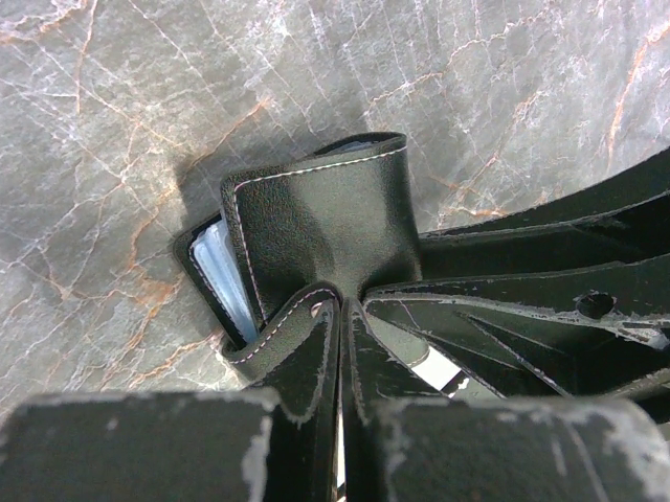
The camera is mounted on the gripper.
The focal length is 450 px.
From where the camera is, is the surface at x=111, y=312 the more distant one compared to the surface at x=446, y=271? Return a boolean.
false

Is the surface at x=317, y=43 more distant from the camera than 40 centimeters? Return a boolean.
false

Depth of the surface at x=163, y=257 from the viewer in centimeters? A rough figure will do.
14 centimeters

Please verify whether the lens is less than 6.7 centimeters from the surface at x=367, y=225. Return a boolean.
false

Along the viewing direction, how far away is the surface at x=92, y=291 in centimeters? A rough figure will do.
13 centimeters

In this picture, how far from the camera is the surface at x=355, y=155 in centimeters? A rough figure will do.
14 centimeters

